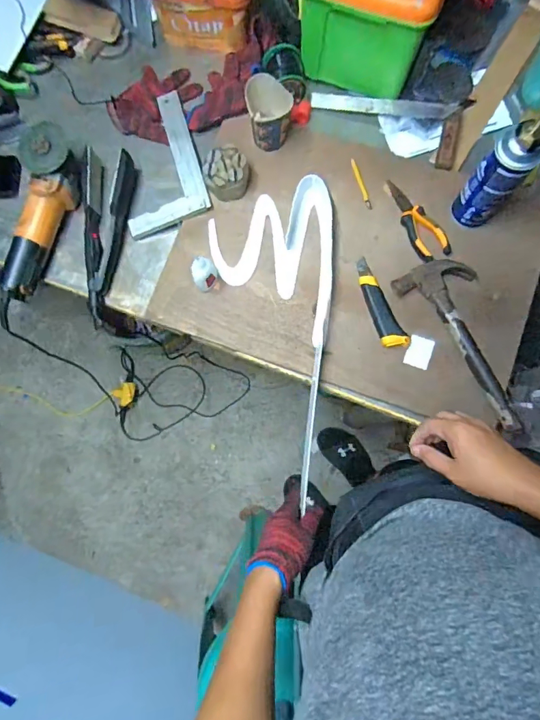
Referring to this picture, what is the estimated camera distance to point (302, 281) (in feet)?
2.384

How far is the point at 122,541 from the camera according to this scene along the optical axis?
136.1 centimetres

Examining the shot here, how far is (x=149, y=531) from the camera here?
1.312 meters

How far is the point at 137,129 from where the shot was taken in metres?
0.799

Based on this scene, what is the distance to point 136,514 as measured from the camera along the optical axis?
132.7cm

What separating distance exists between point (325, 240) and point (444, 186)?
0.246 meters

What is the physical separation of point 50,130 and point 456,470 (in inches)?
31.77

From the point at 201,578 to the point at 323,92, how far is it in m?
1.321

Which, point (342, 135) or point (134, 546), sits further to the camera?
point (134, 546)

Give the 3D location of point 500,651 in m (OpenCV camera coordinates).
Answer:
(0.142, 0.181, 0.258)

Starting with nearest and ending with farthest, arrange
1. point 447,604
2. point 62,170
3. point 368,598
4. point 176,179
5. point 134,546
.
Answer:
point 447,604 → point 368,598 → point 62,170 → point 176,179 → point 134,546

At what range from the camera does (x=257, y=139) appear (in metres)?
0.760

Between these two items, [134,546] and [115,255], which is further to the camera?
[134,546]

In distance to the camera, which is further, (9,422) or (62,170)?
(9,422)

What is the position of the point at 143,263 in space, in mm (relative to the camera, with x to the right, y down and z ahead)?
(-231, -174, 778)

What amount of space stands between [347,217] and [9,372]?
4.296ft

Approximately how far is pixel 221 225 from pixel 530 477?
58.8cm

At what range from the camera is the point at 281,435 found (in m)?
1.453

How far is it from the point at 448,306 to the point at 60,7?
901 millimetres

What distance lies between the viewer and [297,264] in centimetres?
73.0

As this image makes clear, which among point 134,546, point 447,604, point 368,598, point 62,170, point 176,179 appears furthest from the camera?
point 134,546

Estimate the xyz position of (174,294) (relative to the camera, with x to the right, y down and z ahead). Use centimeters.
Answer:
(-16.2, -10.9, 72.4)

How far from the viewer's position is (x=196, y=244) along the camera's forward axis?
2.432 feet
